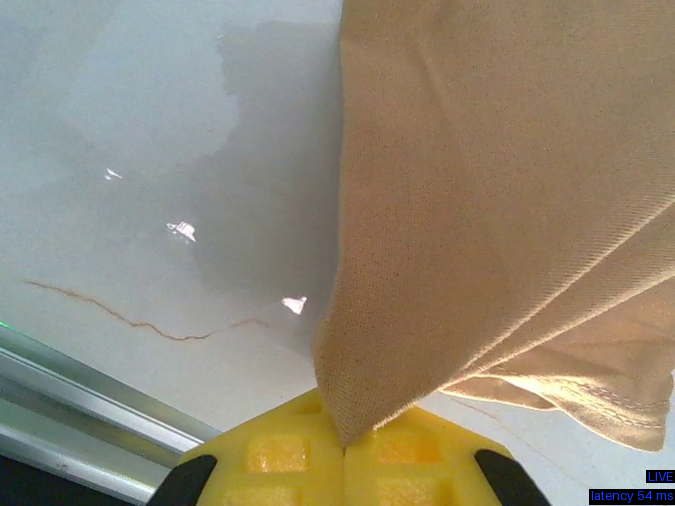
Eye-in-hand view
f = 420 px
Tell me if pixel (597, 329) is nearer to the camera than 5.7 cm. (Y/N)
N
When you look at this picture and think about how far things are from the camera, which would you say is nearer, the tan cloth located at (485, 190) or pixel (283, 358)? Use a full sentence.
Of the tan cloth located at (485, 190) and pixel (283, 358), nearest the camera position is the tan cloth located at (485, 190).
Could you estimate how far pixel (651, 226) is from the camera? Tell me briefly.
Pixel (651, 226) sits 11.5 cm from the camera.
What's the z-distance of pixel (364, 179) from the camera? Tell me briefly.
The range from the camera to pixel (364, 179) is 10.2 cm.
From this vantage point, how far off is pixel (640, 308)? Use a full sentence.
Relative to the camera, pixel (640, 308) sits at a depth of 12.8 cm.
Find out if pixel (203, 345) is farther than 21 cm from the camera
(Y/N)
N
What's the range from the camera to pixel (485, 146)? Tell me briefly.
The camera sees pixel (485, 146) at a depth of 10.4 cm.
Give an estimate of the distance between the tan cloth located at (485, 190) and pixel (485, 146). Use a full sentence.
The estimated distance from pixel (485, 146) to the tan cloth located at (485, 190) is 1.1 cm.
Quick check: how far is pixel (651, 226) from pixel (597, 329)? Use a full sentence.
Measured point to point, pixel (651, 226) and pixel (597, 329) are 3.5 cm apart.
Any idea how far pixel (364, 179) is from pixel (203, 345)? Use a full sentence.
The actual distance between pixel (364, 179) and pixel (203, 345) is close to 6.7 cm.
